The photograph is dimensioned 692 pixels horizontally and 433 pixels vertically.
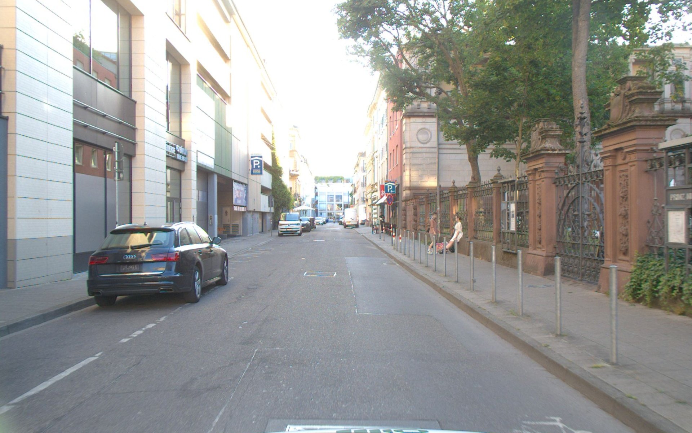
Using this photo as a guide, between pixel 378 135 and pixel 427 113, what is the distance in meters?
25.1

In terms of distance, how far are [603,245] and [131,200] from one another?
51.4 feet

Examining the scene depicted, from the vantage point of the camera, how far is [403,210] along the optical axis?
41.7 meters

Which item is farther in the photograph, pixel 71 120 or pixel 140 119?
pixel 140 119

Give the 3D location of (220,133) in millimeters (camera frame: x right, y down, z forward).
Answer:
(-7947, -4564, 35250)

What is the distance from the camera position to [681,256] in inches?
341

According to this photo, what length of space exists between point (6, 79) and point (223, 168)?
79.0 ft

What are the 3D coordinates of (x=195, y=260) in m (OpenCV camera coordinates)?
(-2.77, 0.81, 10.34)

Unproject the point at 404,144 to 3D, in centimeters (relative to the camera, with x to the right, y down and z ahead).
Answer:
(373, -457, 4094)

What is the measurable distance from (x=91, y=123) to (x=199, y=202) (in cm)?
1538

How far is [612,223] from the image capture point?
34.2 feet

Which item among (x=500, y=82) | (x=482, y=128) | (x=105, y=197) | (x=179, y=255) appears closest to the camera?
(x=179, y=255)

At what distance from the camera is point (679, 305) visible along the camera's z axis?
8.33 m

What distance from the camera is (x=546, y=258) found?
13601 mm

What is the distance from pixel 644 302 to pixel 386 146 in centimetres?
4671

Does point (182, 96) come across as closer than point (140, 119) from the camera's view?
No

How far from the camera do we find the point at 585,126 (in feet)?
39.8

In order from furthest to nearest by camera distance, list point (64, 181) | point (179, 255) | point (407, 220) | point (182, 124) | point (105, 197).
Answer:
point (407, 220), point (182, 124), point (105, 197), point (64, 181), point (179, 255)

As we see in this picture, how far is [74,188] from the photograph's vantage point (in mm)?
14967

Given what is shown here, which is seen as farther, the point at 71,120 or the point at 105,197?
the point at 105,197

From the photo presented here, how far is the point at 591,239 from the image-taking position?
11829 millimetres

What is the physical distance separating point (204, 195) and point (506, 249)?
69.1ft

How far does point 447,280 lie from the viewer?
14.0 m
